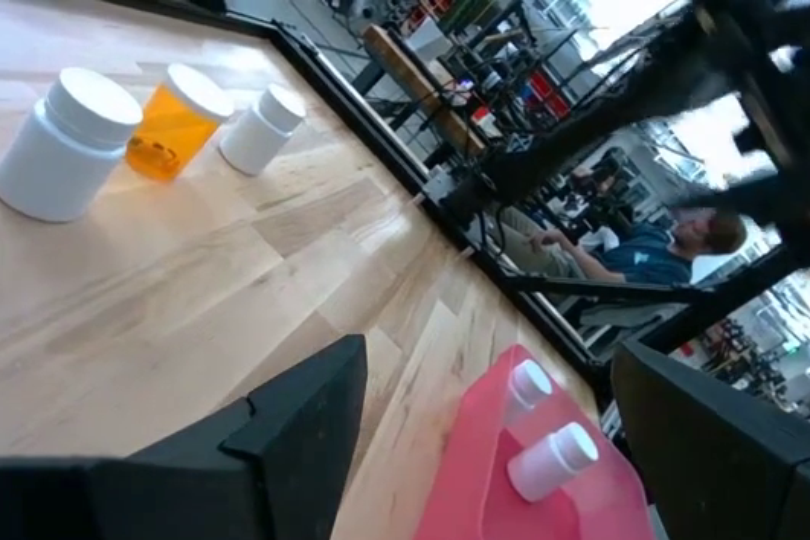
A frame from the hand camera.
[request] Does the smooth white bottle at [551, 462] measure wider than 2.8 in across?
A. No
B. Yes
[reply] A.
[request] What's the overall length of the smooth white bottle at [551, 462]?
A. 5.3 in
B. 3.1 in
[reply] B.
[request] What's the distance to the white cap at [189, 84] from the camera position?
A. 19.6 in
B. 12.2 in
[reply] B.
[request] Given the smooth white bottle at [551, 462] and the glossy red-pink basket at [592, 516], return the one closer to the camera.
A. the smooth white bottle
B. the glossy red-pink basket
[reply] A.
